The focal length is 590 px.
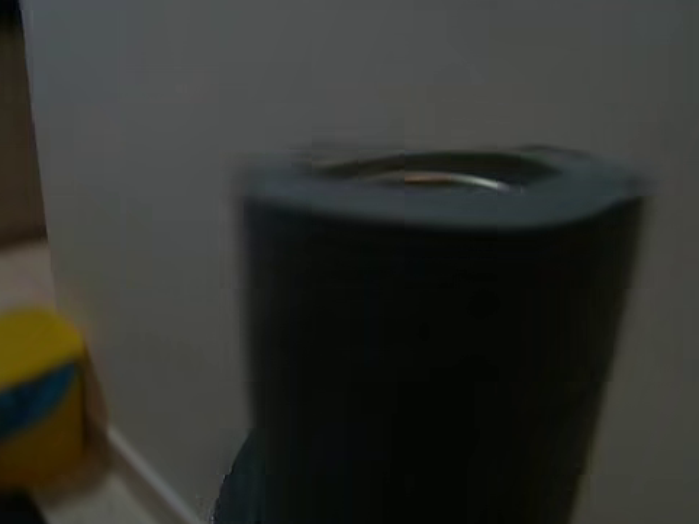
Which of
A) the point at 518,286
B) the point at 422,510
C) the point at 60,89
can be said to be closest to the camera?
the point at 422,510

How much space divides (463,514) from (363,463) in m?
0.015

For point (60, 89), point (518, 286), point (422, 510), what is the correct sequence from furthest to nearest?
1. point (60, 89)
2. point (518, 286)
3. point (422, 510)

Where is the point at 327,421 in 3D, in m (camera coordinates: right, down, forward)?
(-0.003, 0.020, 0.075)

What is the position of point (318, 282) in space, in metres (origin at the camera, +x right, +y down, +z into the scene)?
(-0.004, 0.003, 0.080)

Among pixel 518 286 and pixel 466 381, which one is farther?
pixel 518 286

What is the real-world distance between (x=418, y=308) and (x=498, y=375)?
0.056ft

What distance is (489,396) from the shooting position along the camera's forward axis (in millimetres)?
83

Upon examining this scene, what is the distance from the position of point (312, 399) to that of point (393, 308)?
16 mm

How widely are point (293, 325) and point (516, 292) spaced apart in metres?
0.049

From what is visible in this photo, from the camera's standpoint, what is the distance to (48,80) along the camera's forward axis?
87.9 cm

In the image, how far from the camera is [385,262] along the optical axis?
0.262ft

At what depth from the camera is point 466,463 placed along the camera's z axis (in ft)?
0.253

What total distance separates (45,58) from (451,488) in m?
0.983

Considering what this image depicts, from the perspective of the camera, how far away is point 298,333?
7.9 centimetres

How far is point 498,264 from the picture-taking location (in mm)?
101

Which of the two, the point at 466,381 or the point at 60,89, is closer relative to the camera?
the point at 466,381

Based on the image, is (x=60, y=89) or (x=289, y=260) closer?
(x=289, y=260)

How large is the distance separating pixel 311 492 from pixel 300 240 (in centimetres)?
3.3

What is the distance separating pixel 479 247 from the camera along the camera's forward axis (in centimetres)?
9.4

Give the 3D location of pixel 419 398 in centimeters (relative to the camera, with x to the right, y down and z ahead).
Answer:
(0.9, 1.7, 7.6)

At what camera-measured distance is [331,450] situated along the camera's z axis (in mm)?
74

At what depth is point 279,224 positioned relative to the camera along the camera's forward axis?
0.286 ft
